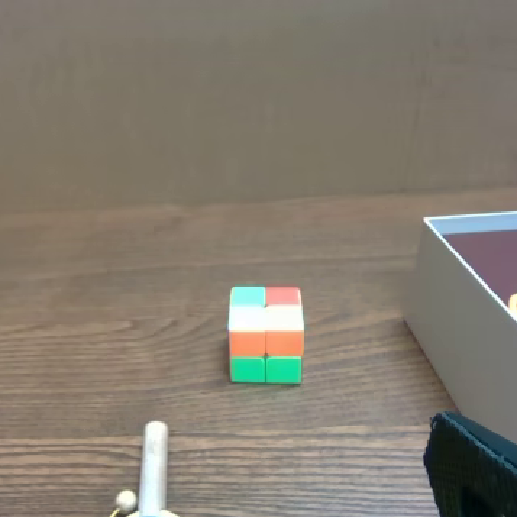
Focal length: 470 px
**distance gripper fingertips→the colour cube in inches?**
Distance from the fingertips to the colour cube: 9.0 in.

